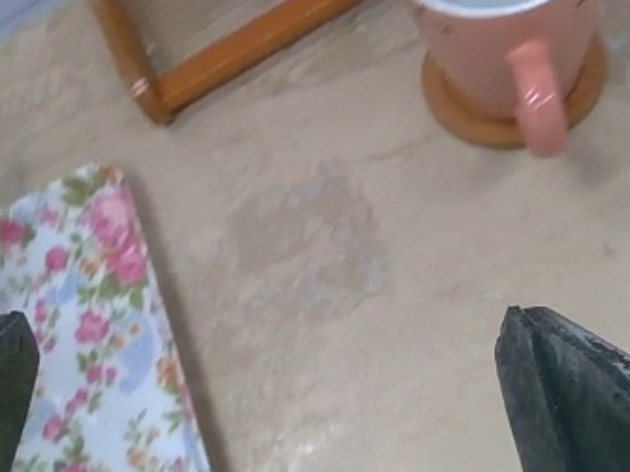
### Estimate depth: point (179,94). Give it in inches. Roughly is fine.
About 17 inches.

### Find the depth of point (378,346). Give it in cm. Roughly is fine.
It's roughly 37 centimetres from the lens.

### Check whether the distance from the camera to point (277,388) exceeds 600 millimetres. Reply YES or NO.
NO

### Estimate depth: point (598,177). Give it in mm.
I'd estimate 369 millimetres.

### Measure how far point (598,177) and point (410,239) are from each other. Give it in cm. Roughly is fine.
I'd say 9 centimetres.

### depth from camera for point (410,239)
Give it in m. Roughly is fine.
Point (410,239) sits about 0.39 metres away.

